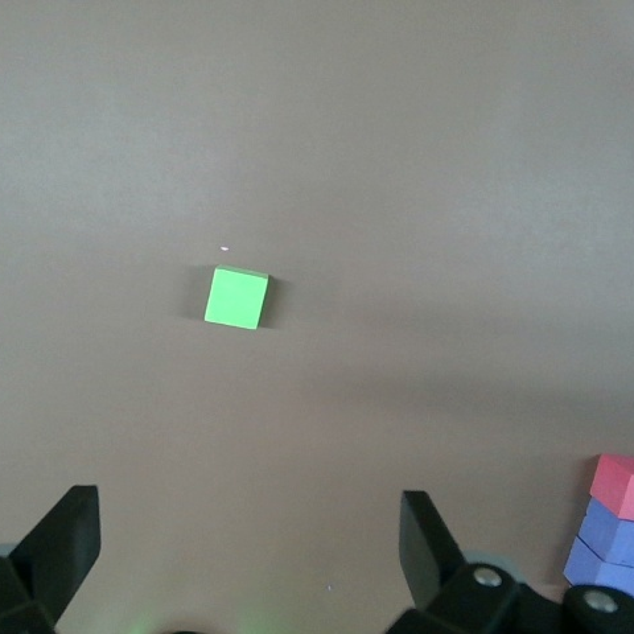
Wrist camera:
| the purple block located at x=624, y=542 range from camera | 63.0 centimeters. |
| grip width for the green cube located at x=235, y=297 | 5.9 centimeters. |
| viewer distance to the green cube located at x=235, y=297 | 57.2 centimeters. |
